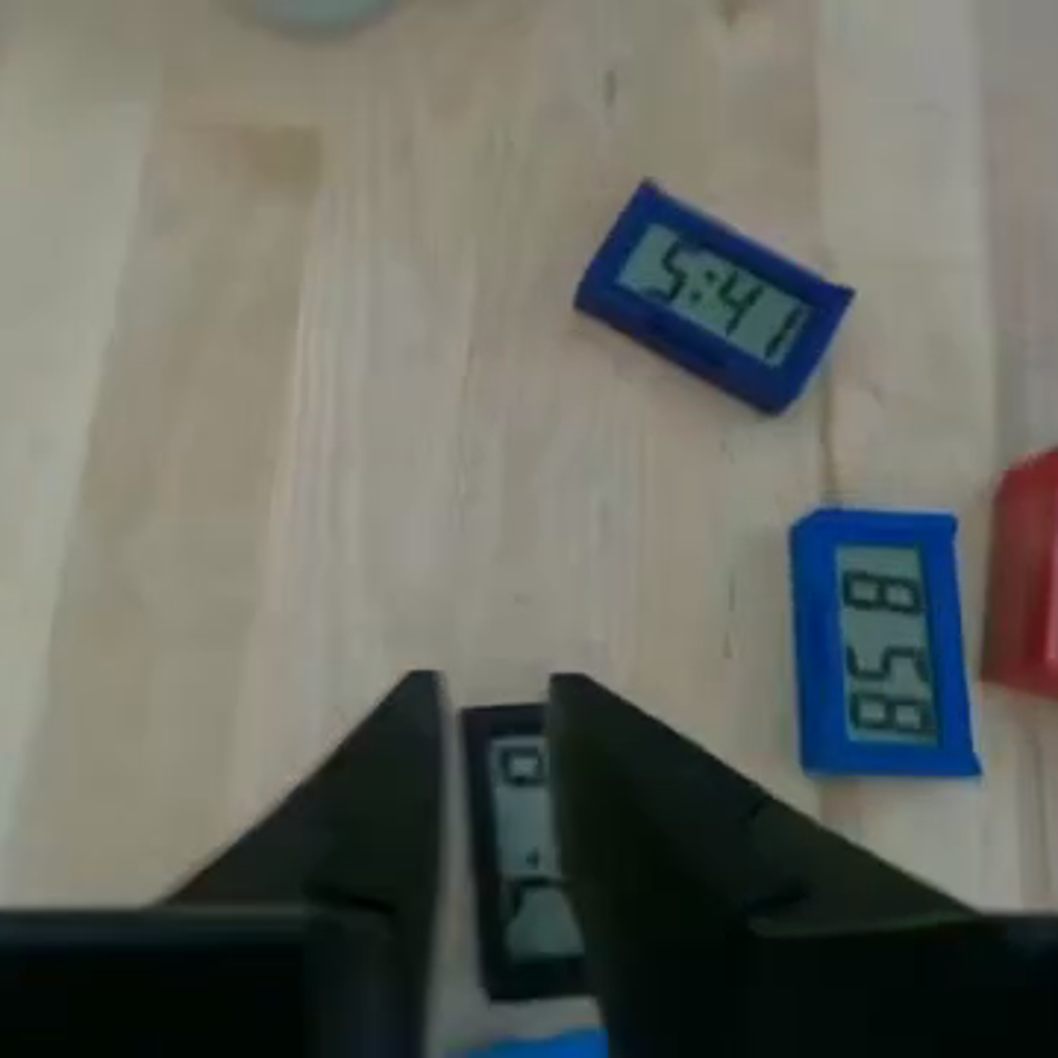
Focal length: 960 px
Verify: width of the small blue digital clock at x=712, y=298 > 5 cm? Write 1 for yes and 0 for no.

0

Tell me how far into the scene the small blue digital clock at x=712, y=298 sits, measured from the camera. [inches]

10 in

